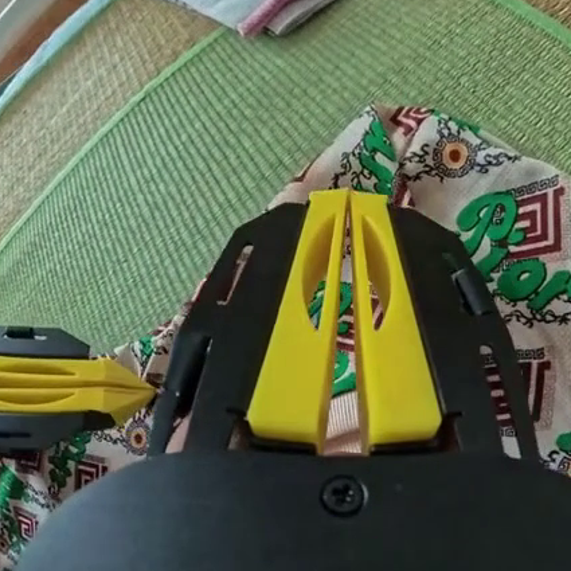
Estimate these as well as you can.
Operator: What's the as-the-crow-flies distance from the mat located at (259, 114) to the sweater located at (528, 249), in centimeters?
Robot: 21
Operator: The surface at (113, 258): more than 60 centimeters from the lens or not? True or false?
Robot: False.
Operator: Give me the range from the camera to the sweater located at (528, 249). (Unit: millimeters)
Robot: 164
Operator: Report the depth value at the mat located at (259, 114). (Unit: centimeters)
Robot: 27
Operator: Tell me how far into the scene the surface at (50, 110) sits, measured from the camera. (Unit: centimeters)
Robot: 43
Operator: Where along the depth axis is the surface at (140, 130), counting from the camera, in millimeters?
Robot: 326
